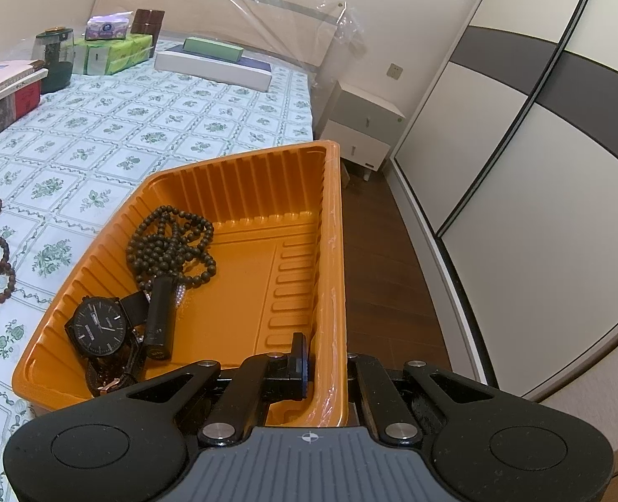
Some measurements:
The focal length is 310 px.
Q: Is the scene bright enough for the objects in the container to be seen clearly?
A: Yes, the scene is lit well enough for the objects to be seen clearly.
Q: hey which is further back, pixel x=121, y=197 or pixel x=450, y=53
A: Pixel x=450, y=53
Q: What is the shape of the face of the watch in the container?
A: The watch face is round.
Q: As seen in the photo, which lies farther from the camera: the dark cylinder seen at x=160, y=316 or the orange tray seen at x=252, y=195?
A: The orange tray
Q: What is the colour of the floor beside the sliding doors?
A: The floor is dark brown.
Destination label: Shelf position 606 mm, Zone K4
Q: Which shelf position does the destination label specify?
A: 606 mm
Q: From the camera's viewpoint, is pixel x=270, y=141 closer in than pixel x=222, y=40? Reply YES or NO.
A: YES
